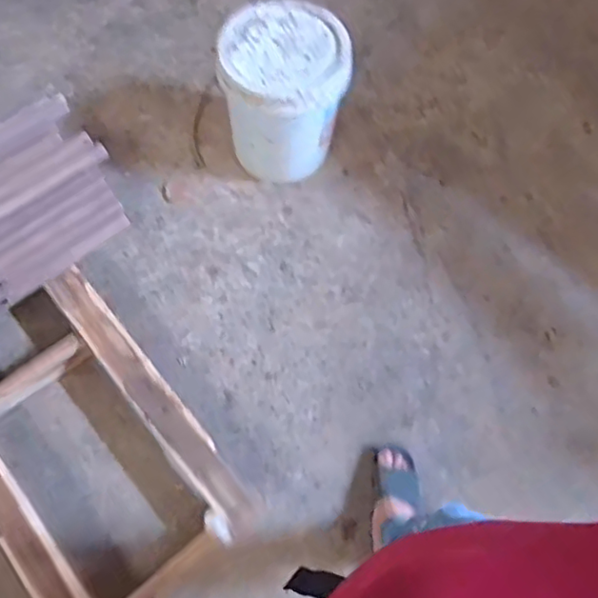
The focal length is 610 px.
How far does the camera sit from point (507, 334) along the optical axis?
1.466m

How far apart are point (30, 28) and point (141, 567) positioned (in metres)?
1.653

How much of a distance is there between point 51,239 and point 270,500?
788 mm

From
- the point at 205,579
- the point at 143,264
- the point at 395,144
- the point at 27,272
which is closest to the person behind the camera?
the point at 205,579

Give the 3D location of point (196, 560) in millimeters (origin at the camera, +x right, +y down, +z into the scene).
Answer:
(-218, 555, 1270)

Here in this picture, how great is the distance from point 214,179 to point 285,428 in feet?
2.288

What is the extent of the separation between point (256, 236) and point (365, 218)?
0.292 metres

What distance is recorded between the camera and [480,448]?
1.317 m

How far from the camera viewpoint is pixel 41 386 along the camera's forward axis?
134.4 centimetres

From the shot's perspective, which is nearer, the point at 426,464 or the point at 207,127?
the point at 426,464

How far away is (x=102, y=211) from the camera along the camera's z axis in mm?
1420

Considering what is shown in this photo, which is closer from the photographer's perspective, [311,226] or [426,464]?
[426,464]

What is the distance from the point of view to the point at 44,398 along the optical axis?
52.65 inches

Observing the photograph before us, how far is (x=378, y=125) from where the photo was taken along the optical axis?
1.728 m

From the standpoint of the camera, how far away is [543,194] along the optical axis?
160.7cm

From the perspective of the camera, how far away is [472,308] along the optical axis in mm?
1495

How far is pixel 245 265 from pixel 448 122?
68.9 centimetres

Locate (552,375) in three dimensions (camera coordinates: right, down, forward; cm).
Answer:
(57.4, 17.5, 141.6)

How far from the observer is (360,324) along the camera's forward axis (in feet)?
4.803

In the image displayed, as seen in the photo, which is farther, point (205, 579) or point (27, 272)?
point (27, 272)

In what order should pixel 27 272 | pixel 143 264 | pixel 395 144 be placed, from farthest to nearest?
pixel 395 144 > pixel 143 264 > pixel 27 272

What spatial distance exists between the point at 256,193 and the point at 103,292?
47.5 centimetres

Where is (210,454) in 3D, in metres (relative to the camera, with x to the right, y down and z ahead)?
(-0.182, 0.320, 1.232)
